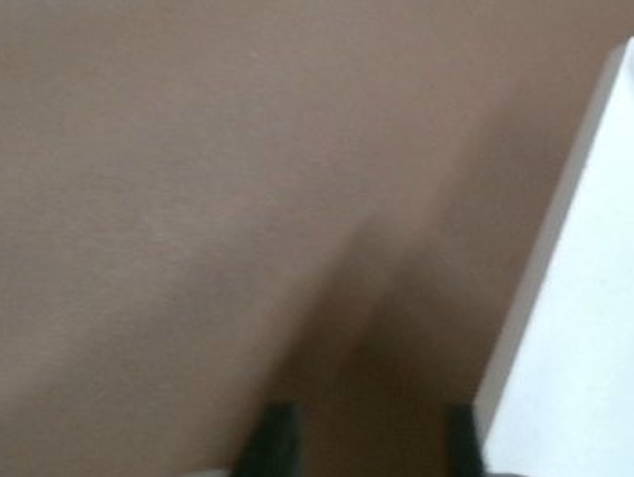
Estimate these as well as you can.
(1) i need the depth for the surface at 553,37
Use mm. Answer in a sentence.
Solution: From the viewpoint of this photo, the surface at 553,37 is 505 mm away.
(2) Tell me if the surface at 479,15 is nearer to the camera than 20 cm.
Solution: nope
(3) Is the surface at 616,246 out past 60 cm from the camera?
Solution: nope
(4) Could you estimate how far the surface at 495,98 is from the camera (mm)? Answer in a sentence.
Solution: From the lens, the surface at 495,98 is about 451 mm away.
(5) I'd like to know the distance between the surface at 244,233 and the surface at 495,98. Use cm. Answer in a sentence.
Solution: The straight-line distance between the surface at 244,233 and the surface at 495,98 is 21.1 cm.
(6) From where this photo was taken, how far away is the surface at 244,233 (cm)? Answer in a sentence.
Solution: The camera is separated from the surface at 244,233 by 33.5 cm.
